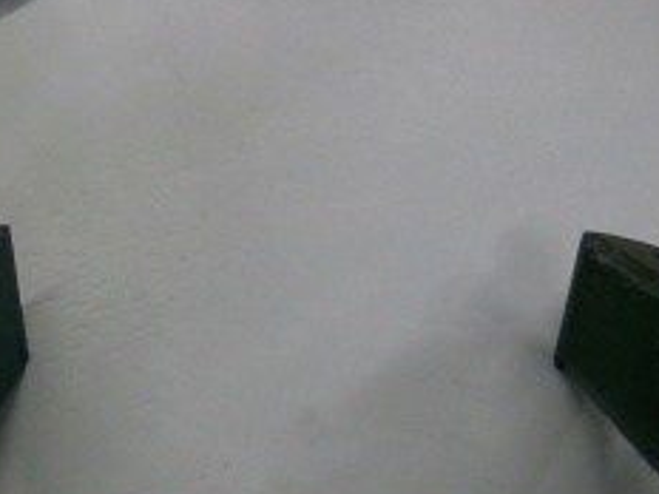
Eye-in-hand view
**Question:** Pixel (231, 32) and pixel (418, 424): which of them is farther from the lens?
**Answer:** pixel (231, 32)

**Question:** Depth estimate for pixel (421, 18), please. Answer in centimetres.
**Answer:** 14.0

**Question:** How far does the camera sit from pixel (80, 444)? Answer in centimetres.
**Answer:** 8.8

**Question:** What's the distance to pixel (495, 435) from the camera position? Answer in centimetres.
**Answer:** 9.8

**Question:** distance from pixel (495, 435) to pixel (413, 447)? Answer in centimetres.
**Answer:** 1.3

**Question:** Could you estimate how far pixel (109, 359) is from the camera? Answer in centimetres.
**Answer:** 9.5

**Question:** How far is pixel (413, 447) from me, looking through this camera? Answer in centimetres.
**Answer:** 9.5

